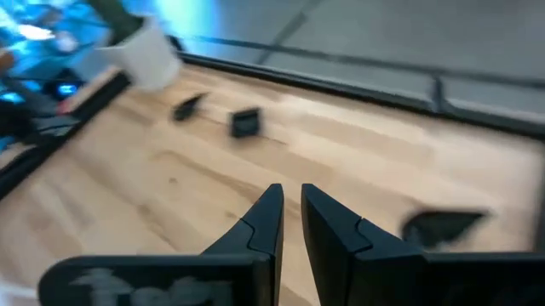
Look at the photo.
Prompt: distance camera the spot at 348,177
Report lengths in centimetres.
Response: 39.8

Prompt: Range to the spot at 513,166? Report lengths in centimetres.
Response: 34.1

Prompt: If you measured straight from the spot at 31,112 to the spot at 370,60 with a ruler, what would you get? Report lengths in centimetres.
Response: 177.2

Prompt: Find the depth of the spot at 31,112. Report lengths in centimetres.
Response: 60.9

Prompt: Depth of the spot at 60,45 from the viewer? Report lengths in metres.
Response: 3.179

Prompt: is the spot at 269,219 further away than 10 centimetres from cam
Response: no

